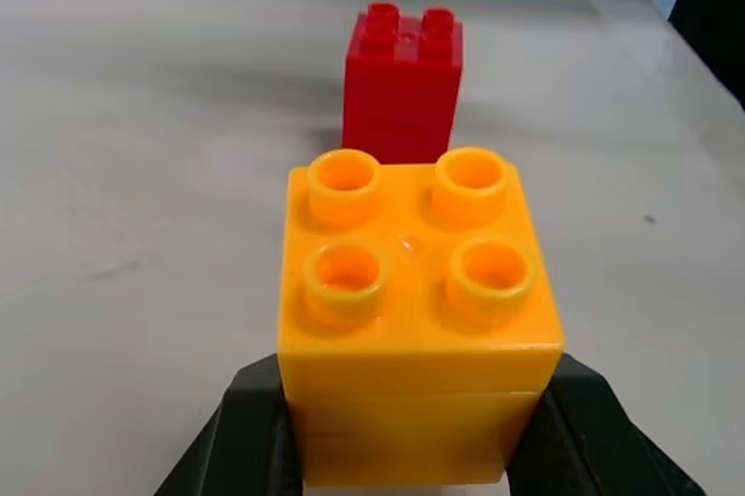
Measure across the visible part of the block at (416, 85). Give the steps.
Physical span: about 3.0 cm
Opposite edges: (346, 80), (458, 89)
Span in pixels = sqrt((458 - 346)^2 + (89 - 80)^2) = 112 px
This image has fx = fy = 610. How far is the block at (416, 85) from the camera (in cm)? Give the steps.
Depth = focal length * physical span / span in pixels = 610 * 3.0 / 112 = 16.3 cm
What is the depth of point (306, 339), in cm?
7.2
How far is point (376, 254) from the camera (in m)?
0.074
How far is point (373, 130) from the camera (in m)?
0.170
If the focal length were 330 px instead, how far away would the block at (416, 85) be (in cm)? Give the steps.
Depth = focal length * physical span / span in pixels = 330 * 3.0 / 112 = 8.8 cm
